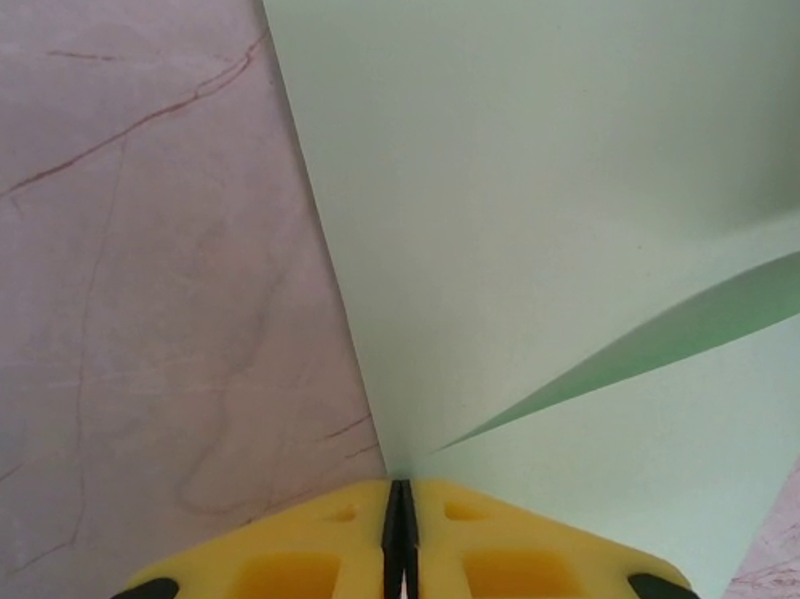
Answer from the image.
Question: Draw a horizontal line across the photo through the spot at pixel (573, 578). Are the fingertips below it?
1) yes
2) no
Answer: 2

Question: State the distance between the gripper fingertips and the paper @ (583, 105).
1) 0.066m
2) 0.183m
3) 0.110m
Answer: 1

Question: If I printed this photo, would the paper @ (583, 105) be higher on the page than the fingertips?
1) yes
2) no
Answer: 1

